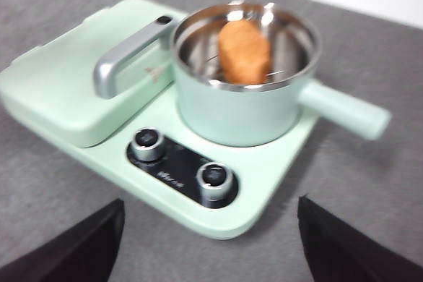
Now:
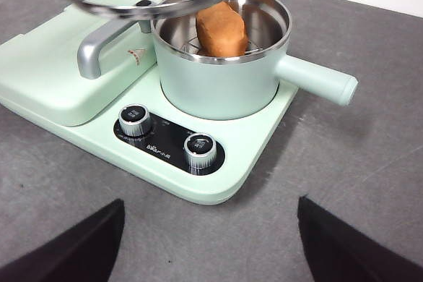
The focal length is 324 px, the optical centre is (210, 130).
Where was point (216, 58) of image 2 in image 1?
[235, 86]
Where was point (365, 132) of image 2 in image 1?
[392, 164]
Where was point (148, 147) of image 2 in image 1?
[160, 173]
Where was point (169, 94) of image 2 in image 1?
[185, 116]
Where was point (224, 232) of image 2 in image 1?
[236, 269]
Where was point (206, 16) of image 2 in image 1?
[228, 36]
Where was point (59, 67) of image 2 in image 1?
[73, 84]
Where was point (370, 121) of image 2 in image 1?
[398, 152]
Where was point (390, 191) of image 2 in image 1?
[418, 233]
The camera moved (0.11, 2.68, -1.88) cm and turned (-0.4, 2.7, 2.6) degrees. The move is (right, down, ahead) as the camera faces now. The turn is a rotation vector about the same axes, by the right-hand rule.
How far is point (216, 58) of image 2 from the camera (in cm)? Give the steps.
In image 1: (235, 86)
Lens distortion: small
With the camera's turn undone = (235, 86) rotated by (0.4, -2.7, -2.6) degrees = (218, 83)
Disparity in y = 83 - 58 = 25 px
Pixels from centre = 83 - 130 = -47 px
Depth = (focal length × move down - pixels from centre × move ahead) / disparity = (324 × 2.68 - (-47) × (-1.88)) / 25 = (868.32 - 88.36) / 25 = 779.96 / 25 = 31.2 cm
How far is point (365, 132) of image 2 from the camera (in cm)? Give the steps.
In image 1: (392, 164)
Lens distortion: small
With the camera's turn undone = (392, 164) rotated by (0.4, -2.7, -2.6) degrees = (374, 153)
Disparity in y = 153 - 132 = 21 px
Pixels from centre = 153 - 130 = 23 px
Depth = (focal length × move down - pixels from centre × move ahead) / disparity = (324 × 2.68 - 23 × (-1.88)) / 21 = (868.32 - (-43.24)) / 21 = 911.56 / 21 = 43.4 cm
